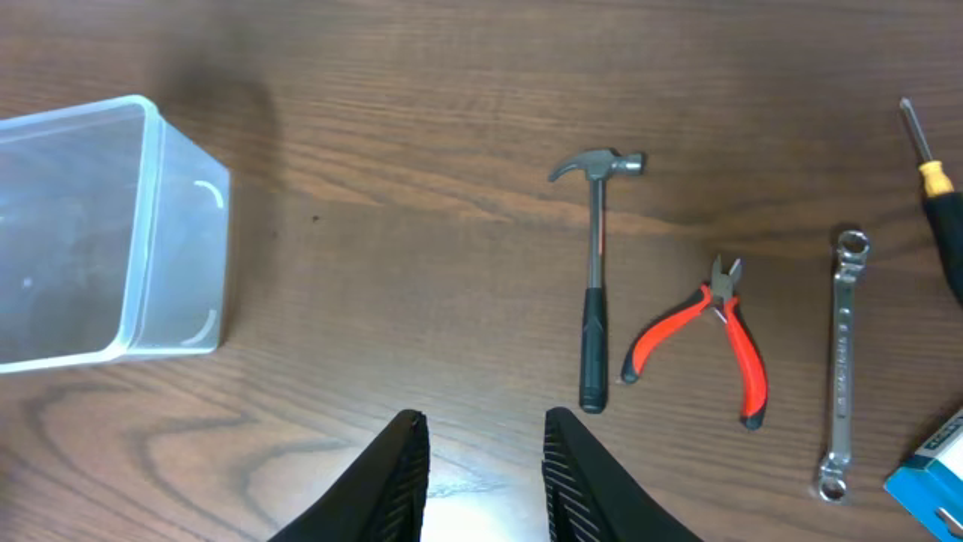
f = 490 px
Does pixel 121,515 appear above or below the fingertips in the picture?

below

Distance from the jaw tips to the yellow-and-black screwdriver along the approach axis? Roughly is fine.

0.22 m

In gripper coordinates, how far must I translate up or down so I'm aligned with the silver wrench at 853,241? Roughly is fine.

down 0.04 m

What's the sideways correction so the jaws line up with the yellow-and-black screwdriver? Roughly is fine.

right 0.29 m

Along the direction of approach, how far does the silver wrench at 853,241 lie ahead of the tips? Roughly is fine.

0.22 m

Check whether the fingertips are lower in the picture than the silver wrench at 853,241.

yes

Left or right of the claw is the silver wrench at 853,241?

right

